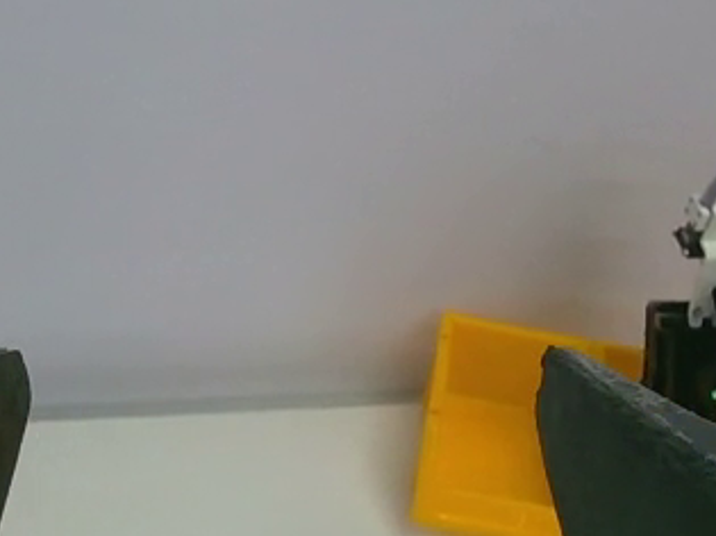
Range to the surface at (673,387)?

0.605 metres

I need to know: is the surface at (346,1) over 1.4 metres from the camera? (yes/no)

No

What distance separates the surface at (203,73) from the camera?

0.591 metres

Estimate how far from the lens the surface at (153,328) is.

0.694 metres

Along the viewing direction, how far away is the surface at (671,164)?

0.724 metres

